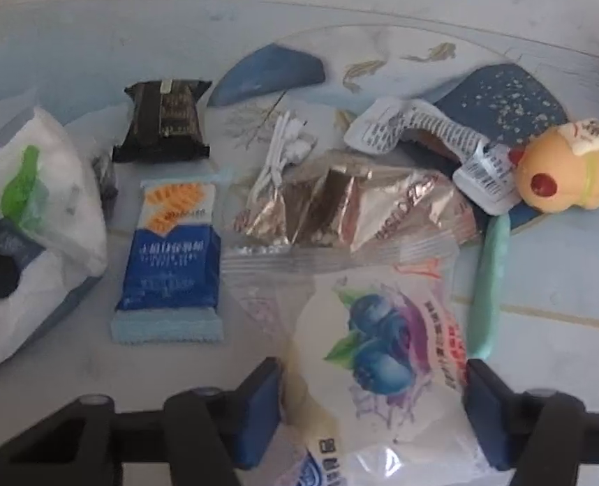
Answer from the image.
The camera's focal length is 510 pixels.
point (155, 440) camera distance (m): 0.088
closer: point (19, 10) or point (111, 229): point (111, 229)
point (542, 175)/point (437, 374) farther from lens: point (542, 175)
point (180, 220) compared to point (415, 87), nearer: point (180, 220)
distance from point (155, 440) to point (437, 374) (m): 0.069
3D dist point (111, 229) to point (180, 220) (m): 0.046
